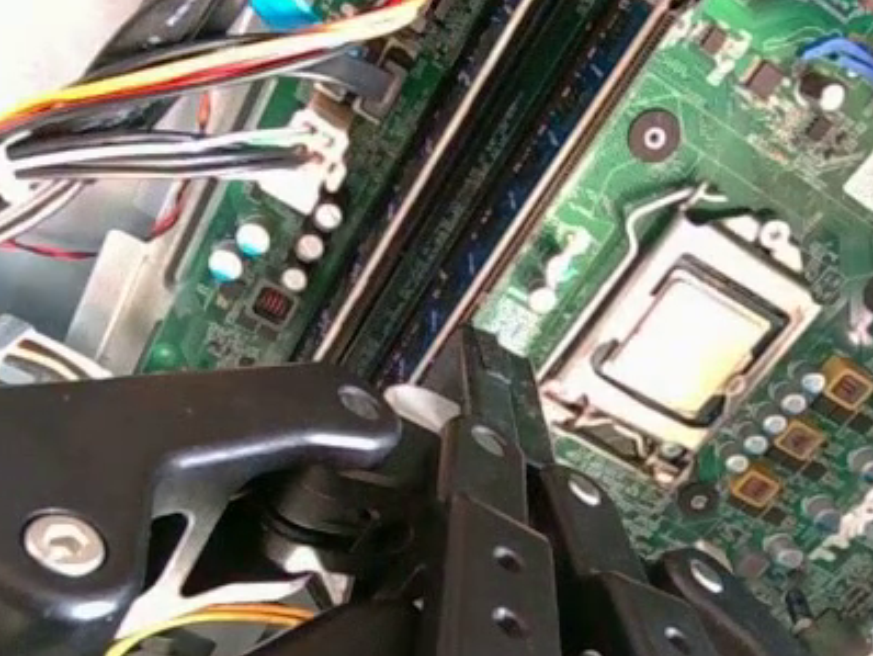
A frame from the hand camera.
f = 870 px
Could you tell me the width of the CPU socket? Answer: Approximately 0.066m.
